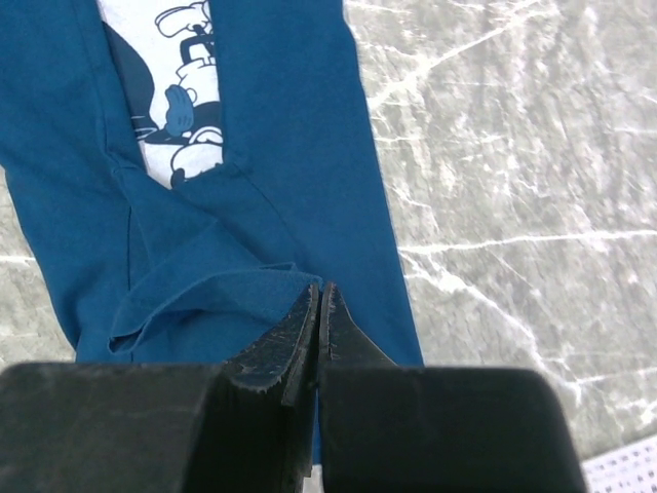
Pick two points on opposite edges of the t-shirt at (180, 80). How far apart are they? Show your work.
Actual size ~ 6.0 cm
Edges: (126, 95), (216, 71)
Size in the image = sqrt((216 - 126)**2 + (95 - 71)**2) = 93 px
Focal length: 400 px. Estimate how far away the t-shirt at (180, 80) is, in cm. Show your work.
Distance = focal length * actual size / size in the image = 400 * 6.0 / 93 = 25.8 cm
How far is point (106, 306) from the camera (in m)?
0.262
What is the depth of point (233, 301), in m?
0.210
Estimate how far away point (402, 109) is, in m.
0.276
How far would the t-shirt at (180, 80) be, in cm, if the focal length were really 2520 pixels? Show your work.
Distance = focal length * actual size / size in the image = 2520 * 6.0 / 93 = 162.6 cm
